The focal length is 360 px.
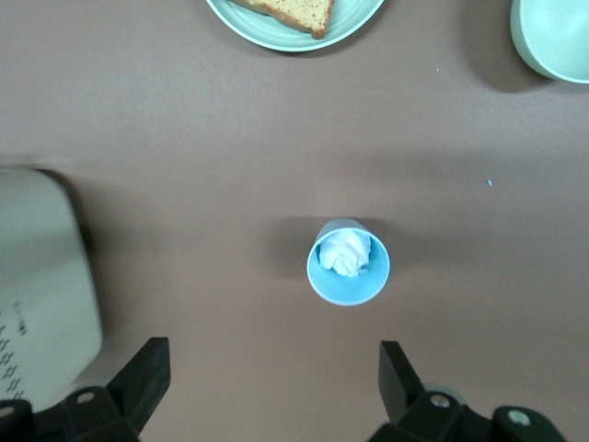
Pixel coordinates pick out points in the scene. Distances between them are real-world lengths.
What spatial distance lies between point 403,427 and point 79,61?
0.45m

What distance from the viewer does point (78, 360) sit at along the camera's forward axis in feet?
1.31

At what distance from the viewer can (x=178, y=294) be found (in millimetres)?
443

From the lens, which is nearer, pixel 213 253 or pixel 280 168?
pixel 280 168

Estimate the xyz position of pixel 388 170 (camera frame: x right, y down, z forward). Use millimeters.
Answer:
(100, -59, 392)

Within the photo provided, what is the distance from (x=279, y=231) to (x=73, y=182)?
246 mm

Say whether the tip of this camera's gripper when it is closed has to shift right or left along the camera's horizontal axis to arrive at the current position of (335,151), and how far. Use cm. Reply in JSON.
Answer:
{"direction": "right", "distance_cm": 5.2}

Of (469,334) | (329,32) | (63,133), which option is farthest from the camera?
(469,334)

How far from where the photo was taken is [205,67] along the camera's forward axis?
1.220 ft

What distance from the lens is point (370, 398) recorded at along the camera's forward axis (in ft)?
1.54

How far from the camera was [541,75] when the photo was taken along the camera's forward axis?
35.9 cm

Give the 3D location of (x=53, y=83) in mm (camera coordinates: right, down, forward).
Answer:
(-264, -153, 382)

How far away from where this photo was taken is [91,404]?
0.10 metres

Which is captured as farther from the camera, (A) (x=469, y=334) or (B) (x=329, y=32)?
(A) (x=469, y=334)

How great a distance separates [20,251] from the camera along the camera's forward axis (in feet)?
1.07

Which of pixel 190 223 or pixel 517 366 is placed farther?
pixel 517 366

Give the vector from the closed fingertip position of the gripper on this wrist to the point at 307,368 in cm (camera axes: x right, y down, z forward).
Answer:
(2.4, 12.5, 29.8)

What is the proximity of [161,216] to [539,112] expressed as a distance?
429 millimetres

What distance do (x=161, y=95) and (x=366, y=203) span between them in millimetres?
253

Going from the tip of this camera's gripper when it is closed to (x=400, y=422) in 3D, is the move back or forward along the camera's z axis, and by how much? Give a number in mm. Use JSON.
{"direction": "back", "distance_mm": 67}

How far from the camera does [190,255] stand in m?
0.43

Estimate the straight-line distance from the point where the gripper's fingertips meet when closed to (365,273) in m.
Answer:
0.23

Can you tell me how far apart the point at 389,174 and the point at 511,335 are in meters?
0.26

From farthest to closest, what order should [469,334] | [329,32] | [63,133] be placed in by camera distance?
[469,334]
[63,133]
[329,32]

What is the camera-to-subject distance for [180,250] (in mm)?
427

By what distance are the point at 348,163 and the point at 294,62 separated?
11.9 centimetres

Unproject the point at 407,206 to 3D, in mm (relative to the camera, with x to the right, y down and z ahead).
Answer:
(124, -21, 401)
